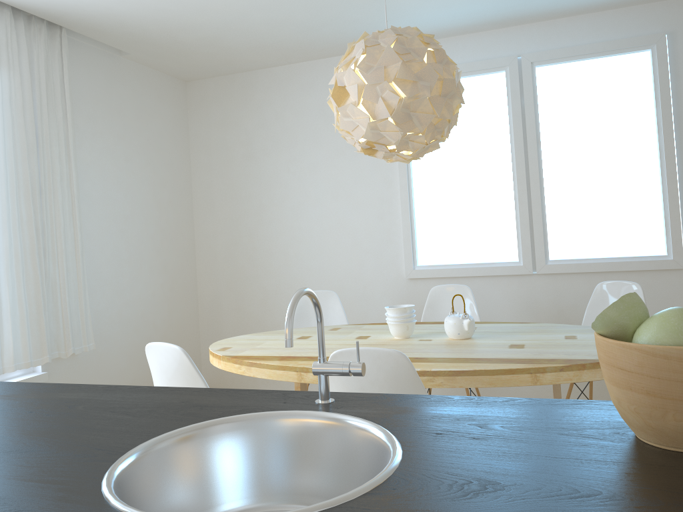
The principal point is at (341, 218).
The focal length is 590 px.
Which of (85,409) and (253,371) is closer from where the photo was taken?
(85,409)

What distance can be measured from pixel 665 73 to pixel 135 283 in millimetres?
4002

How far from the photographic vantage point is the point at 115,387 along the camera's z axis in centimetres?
129

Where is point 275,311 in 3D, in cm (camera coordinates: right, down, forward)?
(-55, 77, 492)

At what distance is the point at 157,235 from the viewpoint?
4.71 metres

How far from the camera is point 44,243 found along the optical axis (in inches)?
139

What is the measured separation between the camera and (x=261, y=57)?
4.65 m

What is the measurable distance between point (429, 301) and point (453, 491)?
3.15 metres

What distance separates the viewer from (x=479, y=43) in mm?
4384

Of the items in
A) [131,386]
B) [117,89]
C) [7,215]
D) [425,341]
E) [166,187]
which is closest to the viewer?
[131,386]

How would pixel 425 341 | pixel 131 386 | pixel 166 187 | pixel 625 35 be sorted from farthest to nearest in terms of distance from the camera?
pixel 166 187, pixel 625 35, pixel 425 341, pixel 131 386

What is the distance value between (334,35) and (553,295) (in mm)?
2431

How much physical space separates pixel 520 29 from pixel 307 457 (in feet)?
13.1

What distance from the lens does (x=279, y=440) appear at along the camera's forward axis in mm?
1002

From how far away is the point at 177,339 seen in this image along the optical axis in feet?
15.9

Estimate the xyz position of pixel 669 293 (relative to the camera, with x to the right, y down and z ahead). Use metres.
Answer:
(2.20, 0.50, 3.95)

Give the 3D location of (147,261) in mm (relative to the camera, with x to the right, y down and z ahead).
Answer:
(-1502, 332, 4560)

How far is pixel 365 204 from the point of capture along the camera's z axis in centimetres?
467

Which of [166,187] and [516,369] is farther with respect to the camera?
[166,187]

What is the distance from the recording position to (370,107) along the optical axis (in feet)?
8.48

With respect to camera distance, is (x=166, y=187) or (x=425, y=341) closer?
(x=425, y=341)

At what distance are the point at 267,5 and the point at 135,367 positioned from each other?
2.73 m

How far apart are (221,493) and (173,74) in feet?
14.8
